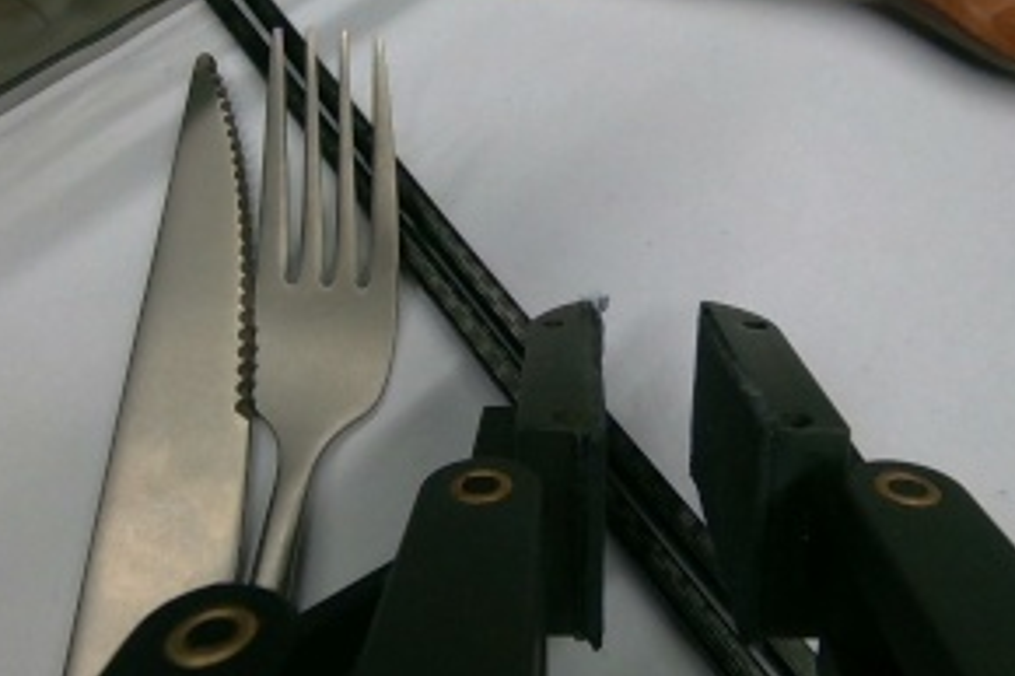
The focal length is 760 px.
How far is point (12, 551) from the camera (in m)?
0.12
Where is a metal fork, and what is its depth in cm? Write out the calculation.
Location: (327, 309)
Opposite edges: (256, 311), (393, 313)
Size in the image = sqrt((393 - 256)^2 + (313 - 311)^2) = 137 px
Actual size ≈ 2.3 cm
Distance from the camera = focal length * actual size / size in the image = 760 * 2.3 / 137 = 12.8 cm
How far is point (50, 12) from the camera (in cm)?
14.4
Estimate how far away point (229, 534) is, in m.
0.11
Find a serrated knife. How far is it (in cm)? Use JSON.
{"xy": [166, 537], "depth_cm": 11.3}
